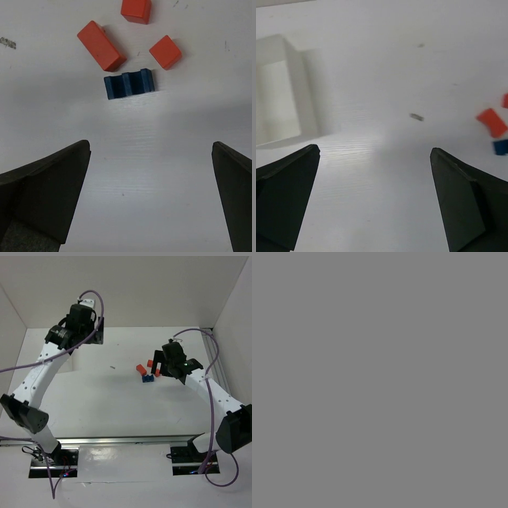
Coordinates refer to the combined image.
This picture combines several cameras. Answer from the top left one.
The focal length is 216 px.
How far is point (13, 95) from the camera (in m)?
0.334
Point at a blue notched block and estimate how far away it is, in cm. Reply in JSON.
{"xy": [129, 83], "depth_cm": 27.3}
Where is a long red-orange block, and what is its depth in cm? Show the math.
Position in the image: (100, 45)
Opposite edges: (91, 54), (109, 40)
Span in pixels = √((109 - 91)² + (54 - 40)²) = 23 px
Real span ≈ 3.0 cm
Distance = focal length · real span / span in pixels = 216 · 3.0 / 23 = 28.2 cm
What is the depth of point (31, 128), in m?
0.337
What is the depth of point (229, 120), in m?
0.288
